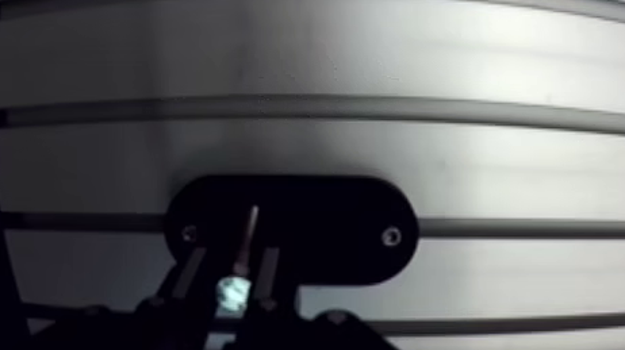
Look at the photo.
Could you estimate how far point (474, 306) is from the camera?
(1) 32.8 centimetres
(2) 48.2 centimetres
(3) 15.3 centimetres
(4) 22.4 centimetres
4
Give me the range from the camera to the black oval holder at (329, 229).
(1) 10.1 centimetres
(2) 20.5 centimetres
2
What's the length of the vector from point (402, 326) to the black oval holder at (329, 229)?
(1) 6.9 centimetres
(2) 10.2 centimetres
1
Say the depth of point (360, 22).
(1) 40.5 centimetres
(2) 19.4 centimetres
2
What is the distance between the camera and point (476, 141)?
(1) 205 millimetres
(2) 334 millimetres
1
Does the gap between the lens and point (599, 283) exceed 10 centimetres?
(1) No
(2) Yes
2
